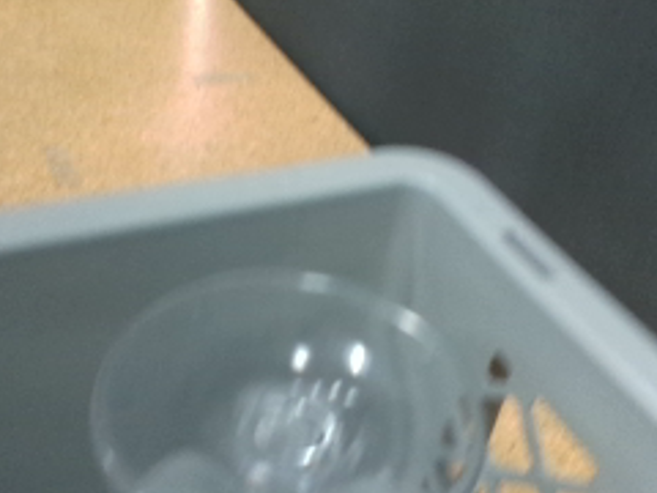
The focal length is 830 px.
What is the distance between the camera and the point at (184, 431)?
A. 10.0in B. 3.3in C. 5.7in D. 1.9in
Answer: C
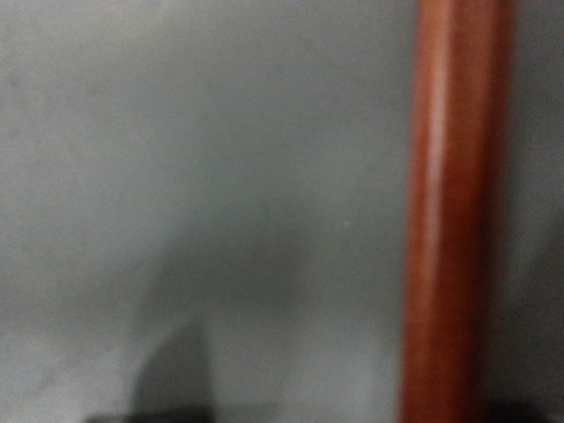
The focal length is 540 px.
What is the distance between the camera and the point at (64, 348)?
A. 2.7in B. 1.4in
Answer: A
